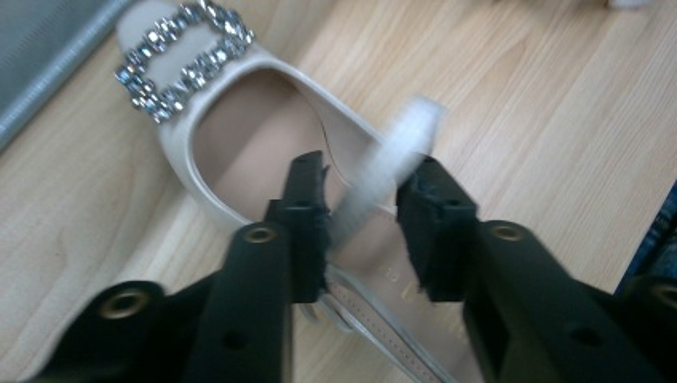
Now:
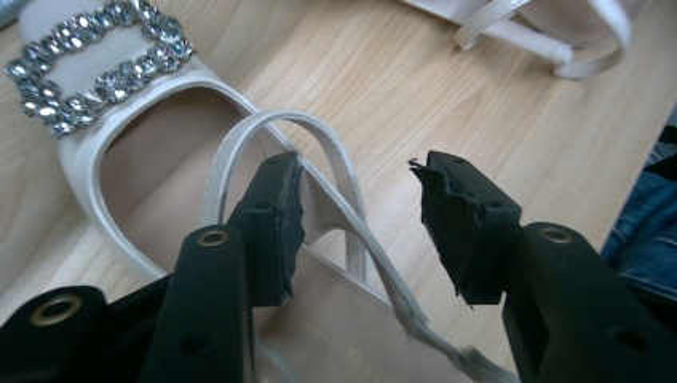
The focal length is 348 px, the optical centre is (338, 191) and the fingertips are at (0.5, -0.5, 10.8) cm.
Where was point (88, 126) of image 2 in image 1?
[180, 111]
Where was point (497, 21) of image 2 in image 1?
out of view
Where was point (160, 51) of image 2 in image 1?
[227, 41]
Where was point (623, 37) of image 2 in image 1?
out of view
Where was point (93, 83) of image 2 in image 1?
[179, 76]
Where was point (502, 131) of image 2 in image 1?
[552, 75]
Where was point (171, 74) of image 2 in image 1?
[238, 59]
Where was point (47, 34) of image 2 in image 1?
[139, 40]
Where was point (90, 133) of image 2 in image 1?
[182, 116]
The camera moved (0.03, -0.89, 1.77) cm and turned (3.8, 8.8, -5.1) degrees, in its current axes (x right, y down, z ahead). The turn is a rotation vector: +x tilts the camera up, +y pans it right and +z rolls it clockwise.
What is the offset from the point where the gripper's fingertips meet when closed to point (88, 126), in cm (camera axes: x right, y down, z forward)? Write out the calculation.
Same point in image 1: (180, 111)
Lens distortion: small
Corrected for the turn = (180, 111) rotated by (-3.8, -8.8, 5.1) degrees = (121, 112)
Shift in x = 121 - 88 = 33 px
Pixels from centre = 121 - 338 = -217 px
Depth = (focal length * move right - pixels from centre * move ahead) / shift = (348 * 0.03 - (-217) * 1.77) / 33 = (10.44 - (-384.09)) / 33 = 394.53 / 33 = 12.0 cm
Right of the camera ~ -8.8 cm
Down from the camera ~ -2.3 cm
Offset = (right, down, depth) - fingertips = (-8.8, -2.3, 12.0) - (0.5, -0.5, 10.8) = (-9.3, -1.8, 1.2) cm
Between the fingers? no
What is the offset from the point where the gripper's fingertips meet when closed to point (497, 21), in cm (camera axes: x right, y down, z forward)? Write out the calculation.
Same point in image 1: out of view, so can't triangulate
Depth by eye ~ 18.2 cm
Right of the camera = (x - centre x) * depth / focal length = (497 - 338) * 18.2 / 348 = 8.3 cm
Down from the camera = (y - centre y) * depth / focal length = (21 - 191) * 18.2 / 348 = -8.9 cm
Offset = (right, down, depth) - fingertips = (8.3, -8.9, 18.2) - (0.5, -0.5, 10.8) = (7.8, -8.4, 7.4) cm
Between the fingers? no
